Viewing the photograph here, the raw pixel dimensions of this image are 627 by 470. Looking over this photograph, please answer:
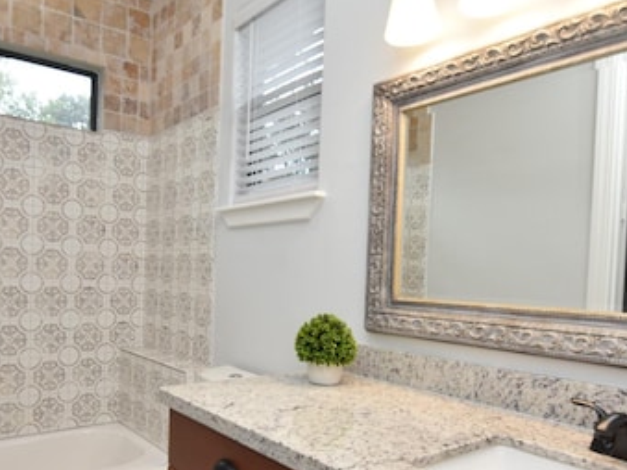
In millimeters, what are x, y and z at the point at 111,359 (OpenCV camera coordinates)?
(-1138, 705, 2748)

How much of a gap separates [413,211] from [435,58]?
0.41 m

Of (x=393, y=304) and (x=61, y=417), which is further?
(x=61, y=417)

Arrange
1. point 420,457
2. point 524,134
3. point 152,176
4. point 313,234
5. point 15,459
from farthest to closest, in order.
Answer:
point 152,176 → point 15,459 → point 313,234 → point 524,134 → point 420,457

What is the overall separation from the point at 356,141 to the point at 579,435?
3.34ft

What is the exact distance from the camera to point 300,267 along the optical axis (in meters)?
1.87

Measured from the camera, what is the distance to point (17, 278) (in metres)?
2.47

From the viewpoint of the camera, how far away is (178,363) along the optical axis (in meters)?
2.40

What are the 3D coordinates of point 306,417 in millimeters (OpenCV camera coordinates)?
(-19, 396, 1084)

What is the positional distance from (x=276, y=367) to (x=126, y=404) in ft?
4.04

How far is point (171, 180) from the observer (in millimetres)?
2734

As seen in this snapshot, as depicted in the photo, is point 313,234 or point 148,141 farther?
point 148,141

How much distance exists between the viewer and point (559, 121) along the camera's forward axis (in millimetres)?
1243

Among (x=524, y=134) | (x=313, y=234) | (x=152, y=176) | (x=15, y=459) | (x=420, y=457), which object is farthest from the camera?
(x=152, y=176)

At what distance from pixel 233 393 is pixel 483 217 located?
2.53 feet

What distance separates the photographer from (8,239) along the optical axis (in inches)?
96.9

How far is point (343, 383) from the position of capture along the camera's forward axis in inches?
57.5

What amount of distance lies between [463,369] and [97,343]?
2.12 metres

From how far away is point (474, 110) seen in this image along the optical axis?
1.40 metres

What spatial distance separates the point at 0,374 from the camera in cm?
239

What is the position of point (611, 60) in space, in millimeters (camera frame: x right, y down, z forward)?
(602, -349, 1171)

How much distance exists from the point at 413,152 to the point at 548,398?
0.73 meters

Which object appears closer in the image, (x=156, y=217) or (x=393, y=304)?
(x=393, y=304)
